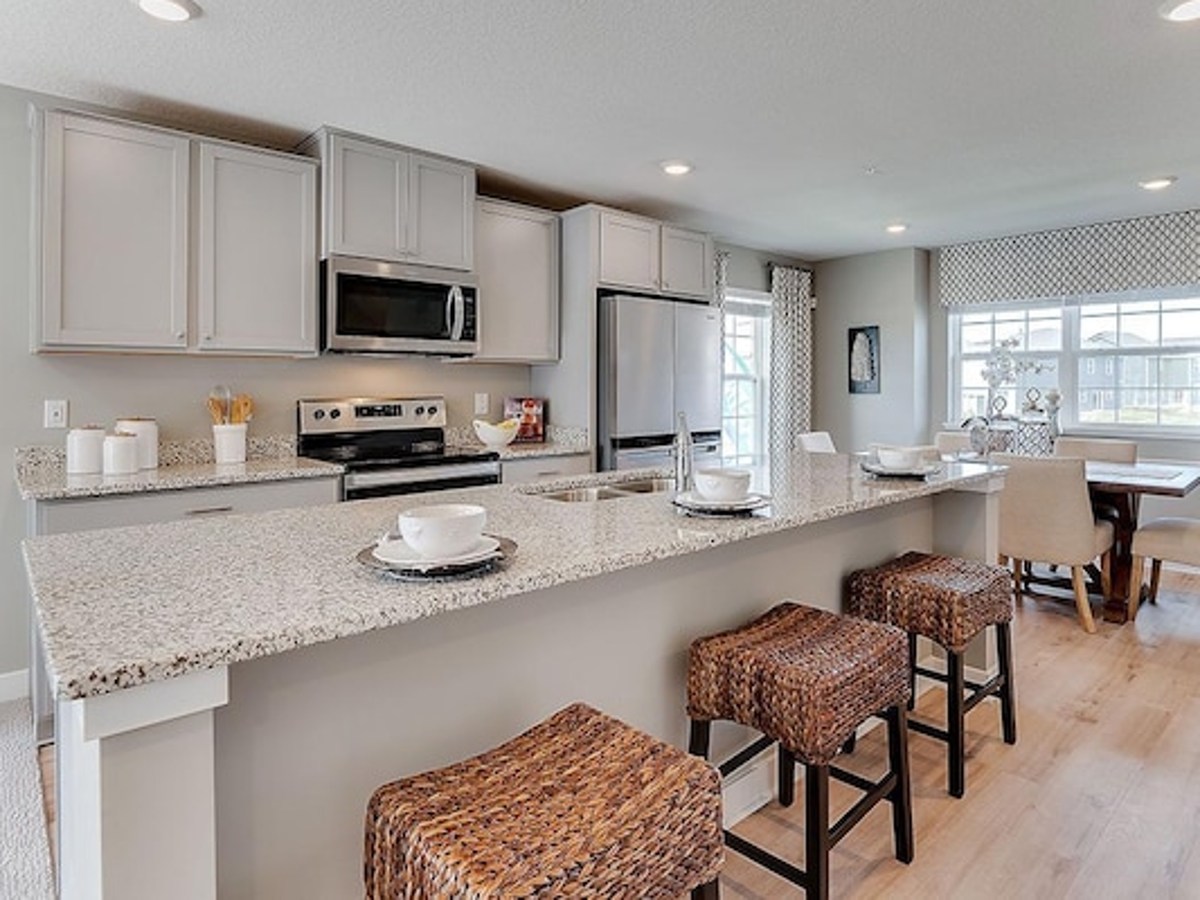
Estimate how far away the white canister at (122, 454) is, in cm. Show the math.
Endpoints: (119, 432), (119, 477)
Real size ~ 17.9 cm
Apparent size = 477 - 432 = 45 px
Focal length ~ 720 px
Depth = focal length * real size / apparent size = 720 * 17.9 / 45 = 286.4 cm
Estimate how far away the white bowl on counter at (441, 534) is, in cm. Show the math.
Endpoints: (398, 530), (486, 523)
Real size ~ 14.7 cm
Apparent size = sqrt((486 - 398)**2 + (530 - 523)**2) = 88 px
Depth = focal length * real size / apparent size = 720 * 14.7 / 88 = 120.3 cm
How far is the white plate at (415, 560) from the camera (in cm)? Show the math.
Endpoints: (371, 555), (502, 550)
Real size ~ 22.3 cm
Apparent size = sqrt((502 - 371)**2 + (555 - 550)**2) = 131 px
Depth = focal length * real size / apparent size = 720 * 22.3 / 131 = 122.6 cm
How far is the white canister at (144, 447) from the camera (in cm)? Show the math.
Endpoints: (139, 417), (139, 471)
Real size ~ 22.8 cm
Apparent size = 471 - 417 = 54 px
Depth = focal length * real size / apparent size = 720 * 22.8 / 54 = 304.0 cm
